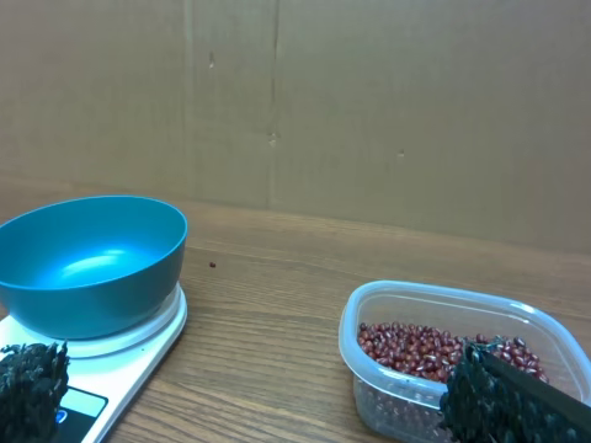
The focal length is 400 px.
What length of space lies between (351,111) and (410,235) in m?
0.198

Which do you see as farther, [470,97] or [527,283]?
[470,97]

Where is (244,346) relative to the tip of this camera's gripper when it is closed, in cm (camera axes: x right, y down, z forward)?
(-3.9, 8.0, 26.8)

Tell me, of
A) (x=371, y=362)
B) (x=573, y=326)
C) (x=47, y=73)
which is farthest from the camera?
(x=47, y=73)

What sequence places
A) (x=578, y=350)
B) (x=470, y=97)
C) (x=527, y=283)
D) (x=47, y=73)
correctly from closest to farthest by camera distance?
(x=578, y=350) < (x=527, y=283) < (x=470, y=97) < (x=47, y=73)

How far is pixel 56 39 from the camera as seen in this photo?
61.6cm

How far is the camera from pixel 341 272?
489mm

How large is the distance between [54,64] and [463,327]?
0.707 metres

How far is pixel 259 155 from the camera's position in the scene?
62.2 cm

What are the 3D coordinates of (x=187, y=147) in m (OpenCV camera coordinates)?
(-0.176, -0.122, 0.640)

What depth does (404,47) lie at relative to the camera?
52.7 cm

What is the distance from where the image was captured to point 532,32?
19.48 inches

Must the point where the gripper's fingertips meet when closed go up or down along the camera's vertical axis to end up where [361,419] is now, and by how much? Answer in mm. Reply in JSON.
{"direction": "down", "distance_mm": 113}

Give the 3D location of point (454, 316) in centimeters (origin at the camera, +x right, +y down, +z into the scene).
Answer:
(12.9, 7.8, 33.7)

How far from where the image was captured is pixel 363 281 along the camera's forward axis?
0.475 m

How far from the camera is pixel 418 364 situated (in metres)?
0.296

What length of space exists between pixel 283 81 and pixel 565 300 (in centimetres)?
44.2

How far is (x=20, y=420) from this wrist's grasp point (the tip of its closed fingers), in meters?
0.051

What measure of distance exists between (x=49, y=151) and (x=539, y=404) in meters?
0.814

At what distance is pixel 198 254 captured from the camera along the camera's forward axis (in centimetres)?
50.6

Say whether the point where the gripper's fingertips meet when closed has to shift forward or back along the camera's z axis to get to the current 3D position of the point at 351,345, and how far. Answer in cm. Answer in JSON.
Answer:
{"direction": "forward", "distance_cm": 17.7}

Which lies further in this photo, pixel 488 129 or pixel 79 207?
pixel 488 129

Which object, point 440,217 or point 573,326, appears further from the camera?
point 440,217

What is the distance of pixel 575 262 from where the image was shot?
552mm

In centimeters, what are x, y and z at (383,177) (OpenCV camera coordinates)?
(12.7, -6.4, 59.6)

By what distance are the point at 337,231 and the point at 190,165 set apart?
10.48 inches

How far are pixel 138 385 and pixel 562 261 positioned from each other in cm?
54.1
